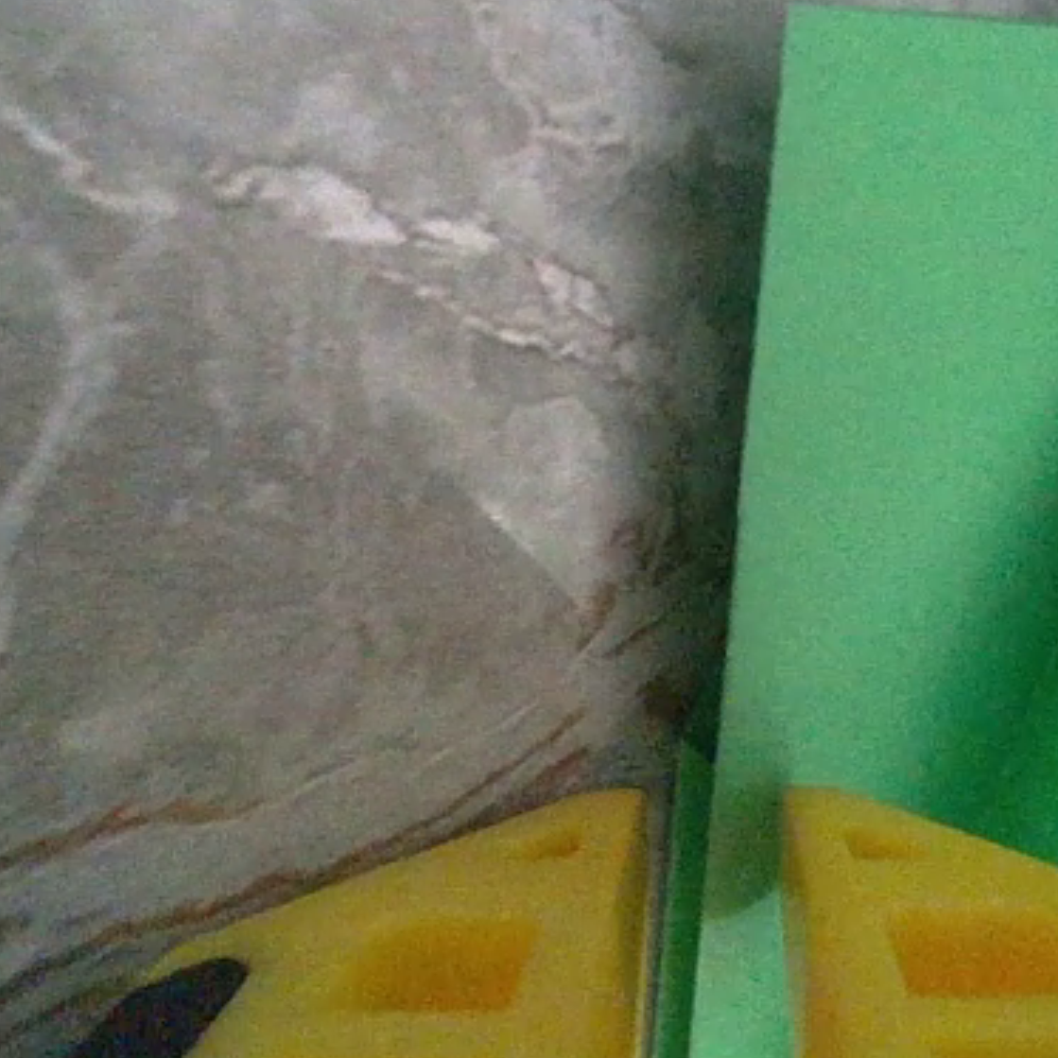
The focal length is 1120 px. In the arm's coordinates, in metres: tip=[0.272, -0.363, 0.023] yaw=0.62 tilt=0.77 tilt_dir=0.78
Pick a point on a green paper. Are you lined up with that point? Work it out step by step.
Green paper: pixel (1042, 245)
Going straight down, the gripper lands at: (693, 839)
Gap right in the image ≈ 0.038 m
Gap up in the image ≈ 0.047 m
Image right, in the arm's axes = (cos(yaw), sin(yaw)) = (cos(0.62), sin(0.62)) = (0.814, 0.581)
Image up, in the arm's axes = (-sin(yaw), cos(yaw)) = (-0.581, 0.814)
Move = gap right × image right + gap up × image up = 0.038 × (0.814, 0.581) + 0.047 × (-0.581, 0.814) = (0.004, 0.060) m
New position = tip + move = (0.272, -0.363) + (0.004, 0.060) = (0.276, -0.303) m
Length of the move = √(0.004² + 0.060²) = 0.060 m
Lined up (within 0.02 m)? 0.060 ≥ 0.02, so no
